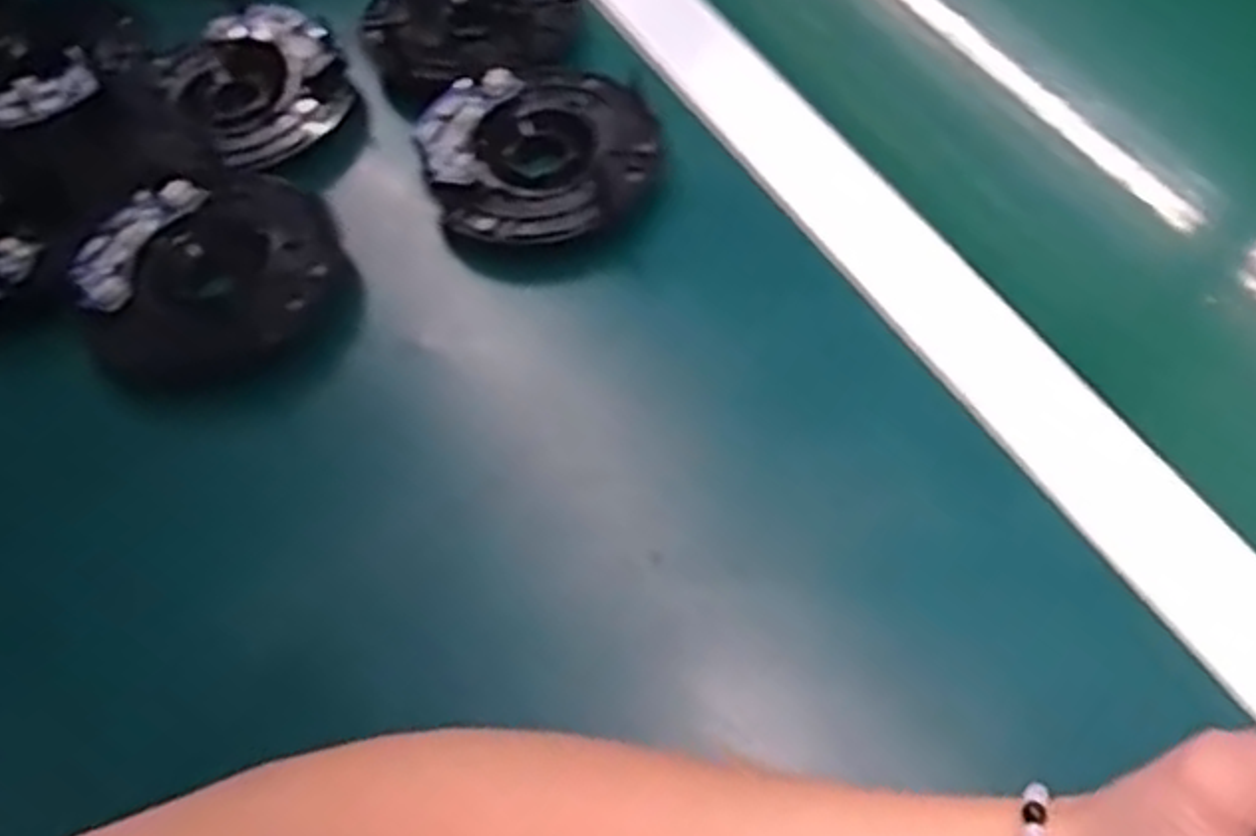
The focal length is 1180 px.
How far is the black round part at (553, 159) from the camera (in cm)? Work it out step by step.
Edge pixels: (414, 147), (664, 147)
True size ≈ 10.7 cm
Size in the image = 664 - 414 = 250 px
Distance from the camera = focal length * true size / size in the image = 1180 * 10.7 / 250 = 50.5 cm
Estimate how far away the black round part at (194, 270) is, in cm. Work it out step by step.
Edge pixels: (69, 281), (354, 281)
True size ≈ 11.6 cm
Size in the image = 354 - 69 = 285 px
Distance from the camera = focal length * true size / size in the image = 1180 * 11.6 / 285 = 48.0 cm
